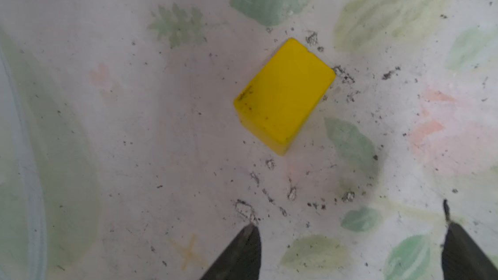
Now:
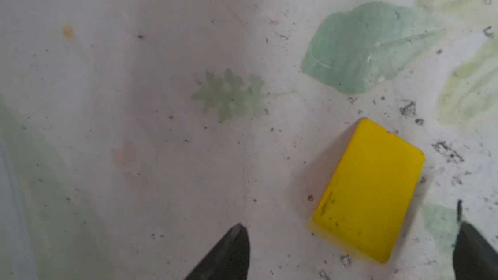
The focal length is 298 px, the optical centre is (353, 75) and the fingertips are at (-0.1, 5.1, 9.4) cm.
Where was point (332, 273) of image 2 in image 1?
[260, 174]
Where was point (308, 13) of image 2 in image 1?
out of view
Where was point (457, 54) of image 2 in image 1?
out of view
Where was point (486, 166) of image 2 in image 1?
[372, 86]
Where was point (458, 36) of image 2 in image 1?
out of view
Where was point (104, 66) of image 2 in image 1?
[80, 0]
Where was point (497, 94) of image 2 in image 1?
[378, 27]
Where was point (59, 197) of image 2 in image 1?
[52, 110]
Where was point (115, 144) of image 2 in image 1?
[92, 66]
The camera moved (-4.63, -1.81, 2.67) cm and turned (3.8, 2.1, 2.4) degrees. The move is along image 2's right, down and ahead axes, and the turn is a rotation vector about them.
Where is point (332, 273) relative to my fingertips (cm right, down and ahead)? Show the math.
In image 1: (260, 174)
Lens distortion: small
Corrected for the turn = (260, 174) rotated by (-3.8, -2.1, -2.4) degrees = (250, 202)
Shift in x = 250 − 332 = -82 px
Pixels from centre = 250 − 353 = -103 px
Depth = (focal length × move right − pixels from centre × move ahead) / shift = (298 × (-4.63) − (-103) × 2.67) / (-82) = (-1379.74 − (-275.01)) / (-82) = -1104.73 / (-82) = 13.5 cm
Right of the camera ≈ -0.9 cm
Down from the camera ≈ 8.5 cm
Offset = (right, down, depth) − fingertips = (-0.9, 8.5, 13.5) − (-0.1, 5.1, 9.4) = (-0.8, 3.4, 4.1) cm
Between the fingers? no
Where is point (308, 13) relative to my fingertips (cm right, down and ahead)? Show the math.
In image 1: out of view, so can't triangulate
Depth ≈ 11.4 cm
Right of the camera ≈ -1.7 cm
Down from the camera ≈ -2.2 cm
Offset = (right, down, depth) − fingertips = (-1.7, -2.2, 11.4) − (-0.1, 5.1, 9.4) = (-1.6, -7.3, 2.0) cm
Between the fingers? no
